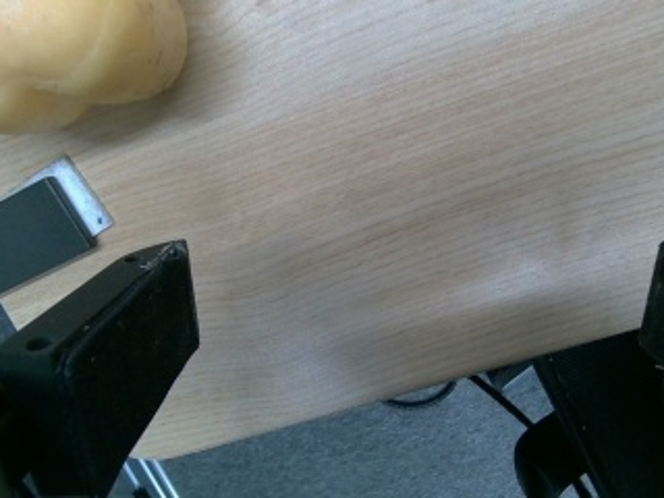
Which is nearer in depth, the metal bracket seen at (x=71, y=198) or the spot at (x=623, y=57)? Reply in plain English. The spot at (x=623, y=57), by the look of it.
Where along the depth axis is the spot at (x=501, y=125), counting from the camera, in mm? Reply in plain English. The spot at (x=501, y=125) sits about 101 mm away.
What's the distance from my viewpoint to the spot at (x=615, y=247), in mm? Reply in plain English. 105 mm from the camera.
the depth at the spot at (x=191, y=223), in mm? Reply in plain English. The camera is 120 mm from the spot at (x=191, y=223).
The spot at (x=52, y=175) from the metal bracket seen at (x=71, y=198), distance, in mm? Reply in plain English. Roughly 7 mm in a straight line.
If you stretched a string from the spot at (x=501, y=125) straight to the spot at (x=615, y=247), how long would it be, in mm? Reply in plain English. Looks like 42 mm.
